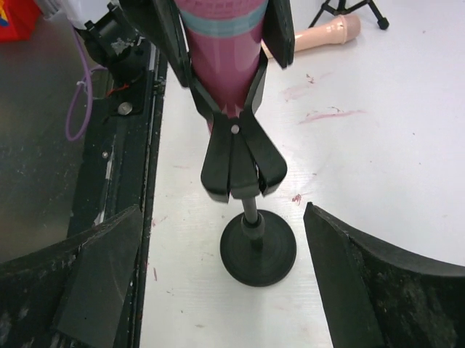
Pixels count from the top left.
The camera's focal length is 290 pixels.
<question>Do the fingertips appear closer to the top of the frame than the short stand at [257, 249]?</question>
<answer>yes</answer>
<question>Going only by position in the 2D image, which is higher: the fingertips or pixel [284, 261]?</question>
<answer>the fingertips</answer>
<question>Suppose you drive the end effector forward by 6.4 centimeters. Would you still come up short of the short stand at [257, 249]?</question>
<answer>yes</answer>
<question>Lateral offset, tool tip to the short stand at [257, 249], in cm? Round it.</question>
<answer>4 centimeters to the right</answer>
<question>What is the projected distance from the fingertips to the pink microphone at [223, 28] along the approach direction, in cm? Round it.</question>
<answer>2 centimeters</answer>
